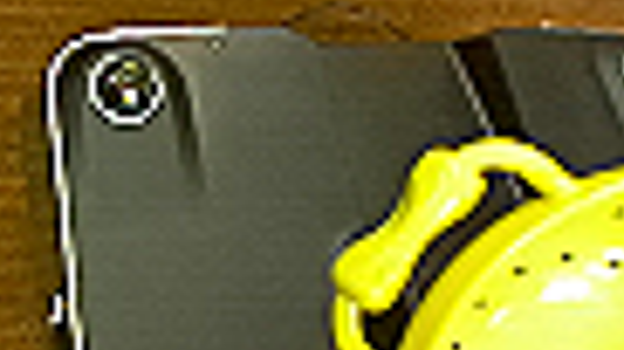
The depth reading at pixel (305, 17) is 0.721 m.
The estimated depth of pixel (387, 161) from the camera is 0.574 m.
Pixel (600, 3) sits 0.921 m from the camera.
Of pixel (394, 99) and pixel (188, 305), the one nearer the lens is pixel (188, 305).
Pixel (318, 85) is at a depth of 0.538 m.
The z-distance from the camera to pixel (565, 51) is 0.669 m.
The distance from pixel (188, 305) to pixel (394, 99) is 0.303 m.
